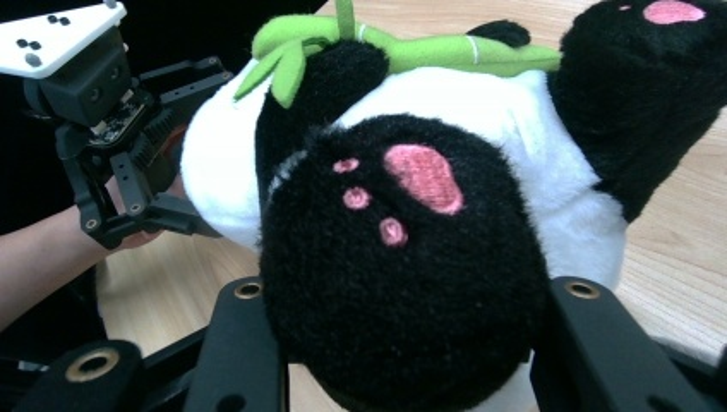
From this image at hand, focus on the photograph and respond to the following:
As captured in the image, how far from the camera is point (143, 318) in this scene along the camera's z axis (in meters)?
0.357

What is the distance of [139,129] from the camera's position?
0.769 feet

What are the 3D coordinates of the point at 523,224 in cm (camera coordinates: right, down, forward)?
(2.8, 0.3, 6.4)

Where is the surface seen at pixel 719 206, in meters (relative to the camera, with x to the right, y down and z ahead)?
(0.205, 0.001, 0.213)

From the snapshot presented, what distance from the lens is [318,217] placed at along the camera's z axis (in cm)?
6.4

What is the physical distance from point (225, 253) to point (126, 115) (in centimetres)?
16.4

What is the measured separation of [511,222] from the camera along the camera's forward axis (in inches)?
2.46

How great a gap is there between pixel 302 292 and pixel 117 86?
0.237 m

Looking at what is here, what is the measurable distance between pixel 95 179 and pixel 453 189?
233mm

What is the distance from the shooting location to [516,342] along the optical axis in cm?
6.1

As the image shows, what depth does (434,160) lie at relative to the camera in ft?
0.212

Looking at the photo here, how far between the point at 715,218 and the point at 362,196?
248mm

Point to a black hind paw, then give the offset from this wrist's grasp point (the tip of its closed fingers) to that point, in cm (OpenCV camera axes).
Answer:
(403, 258), offset (-0.2, 0.2, -5.4)

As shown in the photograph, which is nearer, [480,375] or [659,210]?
[480,375]

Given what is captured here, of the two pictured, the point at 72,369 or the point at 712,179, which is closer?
the point at 72,369

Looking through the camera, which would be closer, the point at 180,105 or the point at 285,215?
the point at 285,215

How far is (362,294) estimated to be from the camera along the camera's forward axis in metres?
0.057

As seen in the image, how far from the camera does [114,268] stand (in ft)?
1.378
